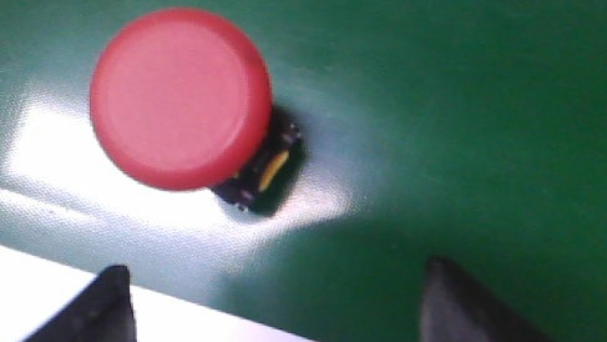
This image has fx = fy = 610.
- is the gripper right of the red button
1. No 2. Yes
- 2
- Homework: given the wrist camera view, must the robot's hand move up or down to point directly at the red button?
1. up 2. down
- 1
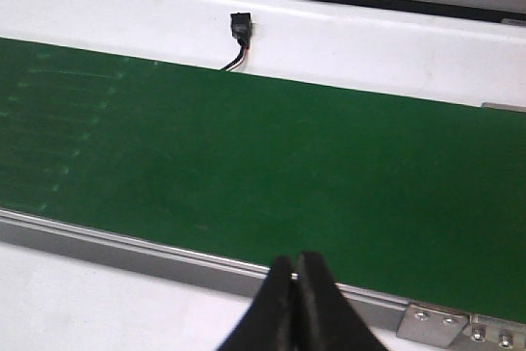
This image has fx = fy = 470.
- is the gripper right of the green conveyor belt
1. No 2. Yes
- 1
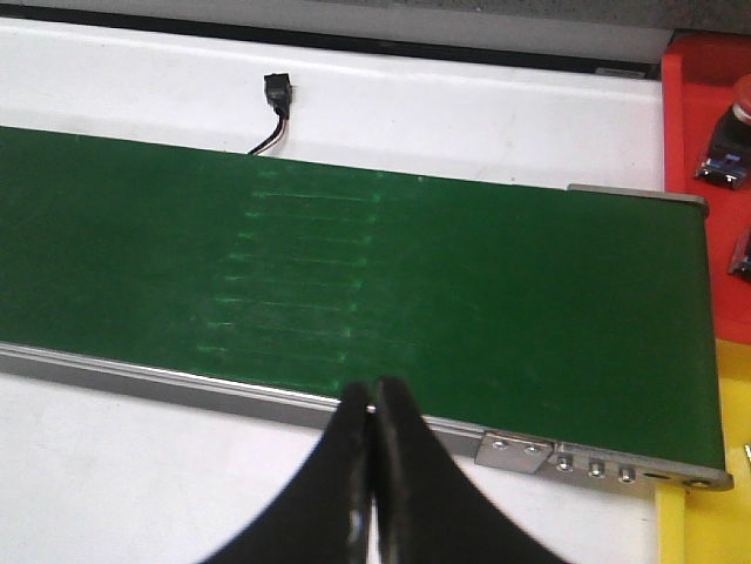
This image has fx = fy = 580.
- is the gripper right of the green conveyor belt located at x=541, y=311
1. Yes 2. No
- 2
